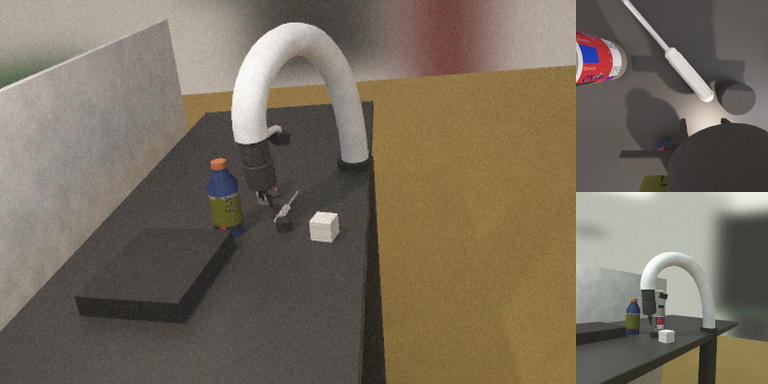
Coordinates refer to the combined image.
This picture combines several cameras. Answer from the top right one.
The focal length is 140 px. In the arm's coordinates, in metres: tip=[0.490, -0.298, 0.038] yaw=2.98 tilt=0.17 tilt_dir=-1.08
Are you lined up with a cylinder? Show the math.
Cylinder: pixel (736, 97)
Going straight down, the gripper lands at: (698, 104)
Error right in the image ≈ 0.036 m
Error up in the image ≈ 0.015 m
Image right, in the arm's axes = (cos(yaw), sin(yaw)) = (cos(2.98), sin(2.98)) = (-0.987, 0.161)
Image up, in the arm's axes = (-sin(yaw), cos(yaw)) = (-0.161, -0.987)
Move = error right * image right + error up * image up = 0.036 * (-0.987, 0.161) + 0.015 * (-0.161, -0.987) = (-0.038, -0.009) m
Target = tip + move = (0.490, -0.298) + (-0.038, -0.009) = (0.452, -0.307) m
Length of the move = sqrt((-0.038)^2 + (-0.009)^2) = 0.039 m
Lined up (within 0.02 m)? 0.039 >= 0.02, so no
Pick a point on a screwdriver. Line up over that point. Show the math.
Screwdriver: pixel (675, 59)
Going straight down, the gripper lands at: (698, 104)
Error right in the image ≈ -0.027 m
Error up in the image ≈ 0.054 m
Image right, in the arm's axes = (cos(yaw), sin(yaw)) = (cos(2.98), sin(2.98)) = (-0.987, 0.161)
Image up, in the arm's axes = (-sin(yaw), cos(yaw)) = (-0.161, -0.987)
Move = error right * image right + error up * image up = -0.027 * (-0.987, 0.161) + 0.054 * (-0.161, -0.987) = (0.018, -0.058) m
Target = tip + move = (0.490, -0.298) + (0.018, -0.058) = (0.508, -0.356) m
Length of the move = sqrt(0.018^2 + (-0.058)^2) = 0.061 m
Already lined up (within 0.02 m)? 0.061 >= 0.02, so no
